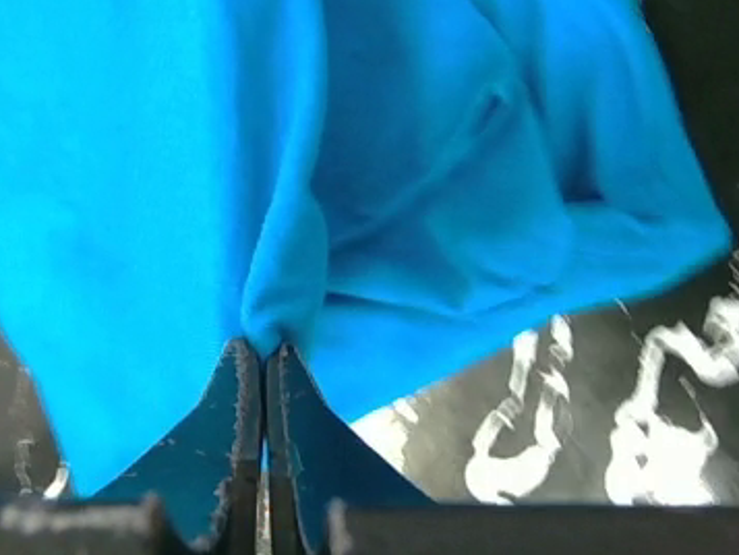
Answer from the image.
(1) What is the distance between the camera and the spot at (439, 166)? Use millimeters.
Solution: Maybe 217 mm.
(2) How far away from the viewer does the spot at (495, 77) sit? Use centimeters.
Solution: Approximately 21.4 cm.
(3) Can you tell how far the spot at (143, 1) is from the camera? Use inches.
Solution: Its depth is about 9.3 in.
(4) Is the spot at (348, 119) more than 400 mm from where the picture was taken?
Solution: no
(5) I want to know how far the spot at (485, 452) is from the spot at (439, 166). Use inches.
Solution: They're about 3.6 in apart.
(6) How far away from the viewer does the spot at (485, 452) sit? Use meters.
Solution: 0.251 m, roughly.
